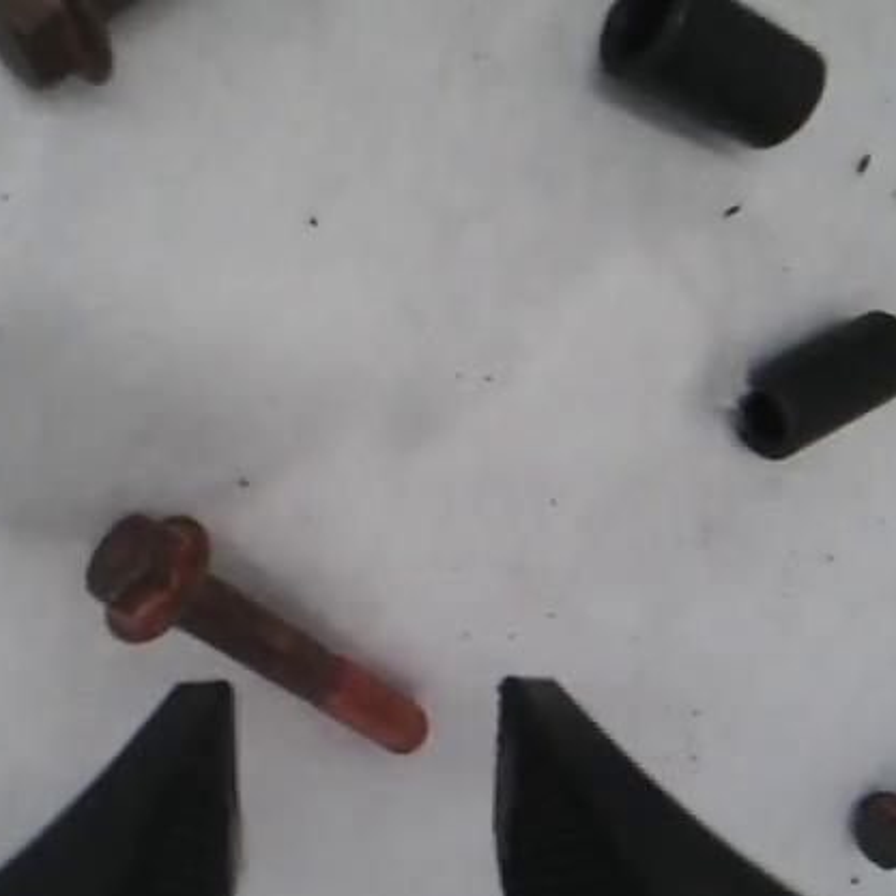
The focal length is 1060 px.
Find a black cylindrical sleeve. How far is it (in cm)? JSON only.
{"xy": [826, 385], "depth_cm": 20.1}
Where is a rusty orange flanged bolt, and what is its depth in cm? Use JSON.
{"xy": [250, 637], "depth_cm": 17.2}
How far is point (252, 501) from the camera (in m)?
0.17
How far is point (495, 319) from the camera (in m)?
0.18
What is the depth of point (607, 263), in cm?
18.8
